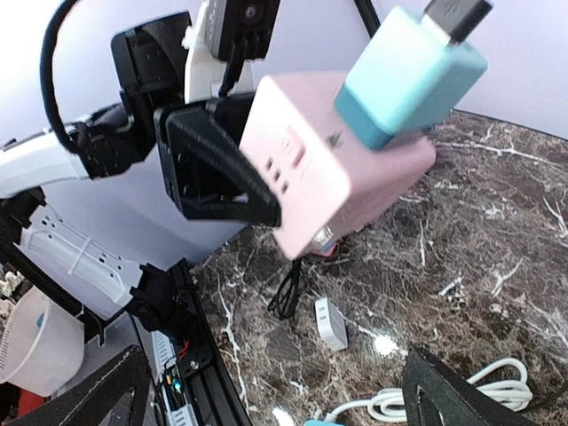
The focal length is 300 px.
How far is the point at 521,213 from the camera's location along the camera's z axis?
35.1 centimetres

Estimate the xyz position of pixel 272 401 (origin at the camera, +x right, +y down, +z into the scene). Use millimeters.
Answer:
(-4, 248, 350)

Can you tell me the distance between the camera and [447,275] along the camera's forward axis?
0.359 metres

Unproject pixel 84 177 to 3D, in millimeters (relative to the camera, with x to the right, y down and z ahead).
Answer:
(-195, -38, 267)

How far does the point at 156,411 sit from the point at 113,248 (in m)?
0.372

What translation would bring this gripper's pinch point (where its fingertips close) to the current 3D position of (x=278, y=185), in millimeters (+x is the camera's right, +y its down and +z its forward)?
(1, -64, 32)

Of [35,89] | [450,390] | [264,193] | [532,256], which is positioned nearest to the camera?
[450,390]

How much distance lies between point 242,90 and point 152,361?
20.29 inches

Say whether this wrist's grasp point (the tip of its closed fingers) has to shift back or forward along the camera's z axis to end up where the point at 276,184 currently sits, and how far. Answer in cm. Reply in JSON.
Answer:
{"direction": "forward", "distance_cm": 3.3}

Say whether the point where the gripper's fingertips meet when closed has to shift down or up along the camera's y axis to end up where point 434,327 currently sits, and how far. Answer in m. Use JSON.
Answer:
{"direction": "down", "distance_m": 0.087}

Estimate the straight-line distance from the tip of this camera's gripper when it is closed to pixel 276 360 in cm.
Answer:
34.0

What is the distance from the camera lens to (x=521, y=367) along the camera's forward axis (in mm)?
222

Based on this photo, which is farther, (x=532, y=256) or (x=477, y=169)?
(x=477, y=169)

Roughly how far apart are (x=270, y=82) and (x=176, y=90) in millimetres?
153

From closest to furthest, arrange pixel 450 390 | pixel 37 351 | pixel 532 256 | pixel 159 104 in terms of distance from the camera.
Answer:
pixel 450 390 → pixel 159 104 → pixel 532 256 → pixel 37 351

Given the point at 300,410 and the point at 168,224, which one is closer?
the point at 300,410

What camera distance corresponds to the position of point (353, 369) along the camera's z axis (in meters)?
0.335

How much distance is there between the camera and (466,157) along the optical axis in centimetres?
48.5

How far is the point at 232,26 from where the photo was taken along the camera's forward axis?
14.7cm

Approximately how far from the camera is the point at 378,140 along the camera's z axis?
0.097 metres

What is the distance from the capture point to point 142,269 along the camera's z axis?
1.439 feet

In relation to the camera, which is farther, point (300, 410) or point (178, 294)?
point (178, 294)

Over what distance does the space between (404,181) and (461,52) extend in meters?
0.059

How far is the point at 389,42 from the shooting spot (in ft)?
0.258

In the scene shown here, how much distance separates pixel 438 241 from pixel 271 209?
0.370m

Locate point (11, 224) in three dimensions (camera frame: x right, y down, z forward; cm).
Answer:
(-35.9, 1.4, 30.6)

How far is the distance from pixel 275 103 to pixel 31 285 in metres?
1.185
